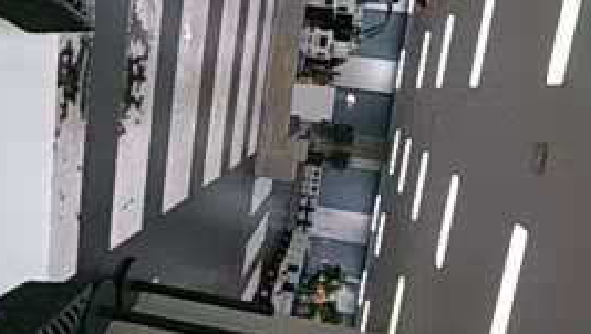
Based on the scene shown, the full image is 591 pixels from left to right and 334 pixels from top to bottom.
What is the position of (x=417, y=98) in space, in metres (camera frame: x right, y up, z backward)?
(2.581, 1.474, -10.434)

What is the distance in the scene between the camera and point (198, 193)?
4.045 meters

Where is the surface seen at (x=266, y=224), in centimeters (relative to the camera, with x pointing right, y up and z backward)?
(-54.5, -105.8, -885.8)

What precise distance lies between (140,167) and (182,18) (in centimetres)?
100.0

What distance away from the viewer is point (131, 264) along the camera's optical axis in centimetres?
279.0

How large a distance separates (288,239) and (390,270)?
11.970ft

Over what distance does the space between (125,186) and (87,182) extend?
1.328 feet

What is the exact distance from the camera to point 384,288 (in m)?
10.476

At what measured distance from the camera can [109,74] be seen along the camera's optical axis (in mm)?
2199

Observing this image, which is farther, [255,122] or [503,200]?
[255,122]

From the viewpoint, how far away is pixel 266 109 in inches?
264.58

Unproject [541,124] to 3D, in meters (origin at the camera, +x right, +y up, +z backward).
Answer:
(1.989, 0.345, -4.020)

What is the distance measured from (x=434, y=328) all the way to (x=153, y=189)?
4591 millimetres

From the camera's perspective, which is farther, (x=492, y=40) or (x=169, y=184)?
(x=492, y=40)

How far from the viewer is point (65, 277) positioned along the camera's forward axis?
2088 mm

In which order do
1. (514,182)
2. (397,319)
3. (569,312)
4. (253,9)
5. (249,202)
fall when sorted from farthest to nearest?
(397,319), (249,202), (253,9), (514,182), (569,312)

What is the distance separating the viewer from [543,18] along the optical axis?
4295 millimetres

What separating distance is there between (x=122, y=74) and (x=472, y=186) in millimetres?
4417

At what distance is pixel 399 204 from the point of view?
10539 millimetres

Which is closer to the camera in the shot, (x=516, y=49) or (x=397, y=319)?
(x=516, y=49)

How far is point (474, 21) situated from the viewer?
21.941 feet

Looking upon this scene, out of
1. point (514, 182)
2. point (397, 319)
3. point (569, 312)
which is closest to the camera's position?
point (569, 312)

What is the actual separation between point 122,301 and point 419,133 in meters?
7.789
